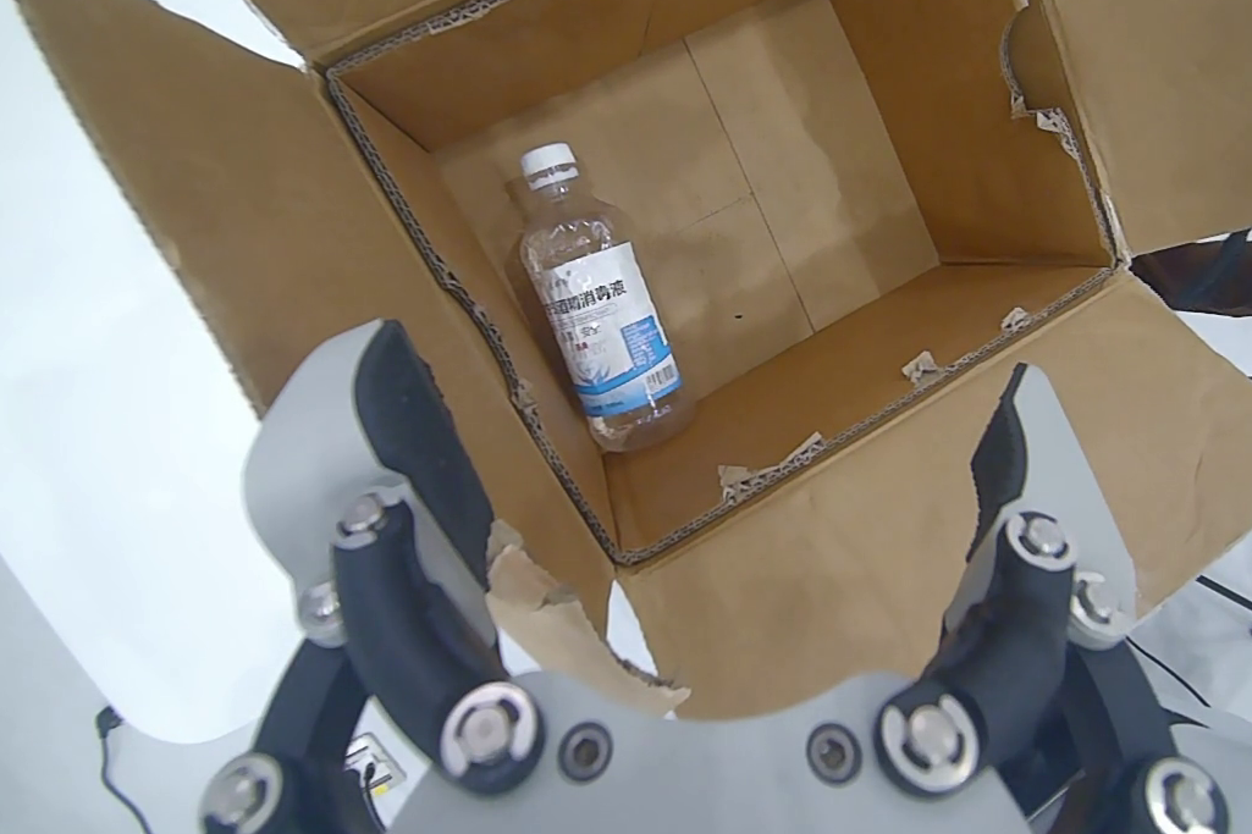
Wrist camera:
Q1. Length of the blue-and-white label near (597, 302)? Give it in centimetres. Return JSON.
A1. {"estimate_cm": 9.1}

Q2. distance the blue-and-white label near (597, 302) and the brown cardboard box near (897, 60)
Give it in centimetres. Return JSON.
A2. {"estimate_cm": 24.8}

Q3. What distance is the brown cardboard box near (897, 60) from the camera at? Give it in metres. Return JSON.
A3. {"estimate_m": 0.373}

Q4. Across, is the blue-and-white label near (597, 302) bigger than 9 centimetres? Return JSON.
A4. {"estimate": false}

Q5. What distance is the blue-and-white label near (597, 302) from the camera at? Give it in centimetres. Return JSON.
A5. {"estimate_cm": 32.6}

